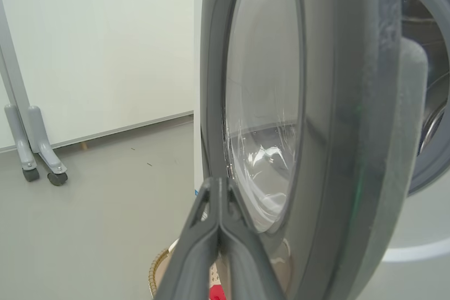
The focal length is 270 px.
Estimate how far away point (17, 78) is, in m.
0.89
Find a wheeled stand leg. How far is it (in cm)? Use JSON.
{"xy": [58, 175], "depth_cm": 104.2}
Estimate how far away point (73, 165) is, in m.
1.19
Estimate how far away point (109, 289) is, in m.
0.67
